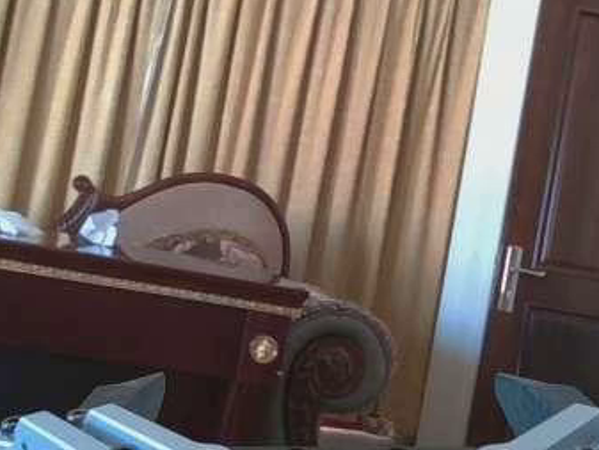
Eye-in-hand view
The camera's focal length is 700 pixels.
| the table at [59, 303] depth from viewpoint | 1.00 m |
| camera depth of pixel [352, 228] | 3.38 m |
| the table at [59, 303] distance from pixel [585, 132] | 2.09 m |
| camera range to pixel [71, 217] | 2.51 m |
| estimated depth of pixel [287, 241] | 2.72 m |
| pixel [287, 241]–pixel [352, 228] distance | 0.72 m |
| pixel [105, 8] to pixel [71, 217] dist | 1.10 m |
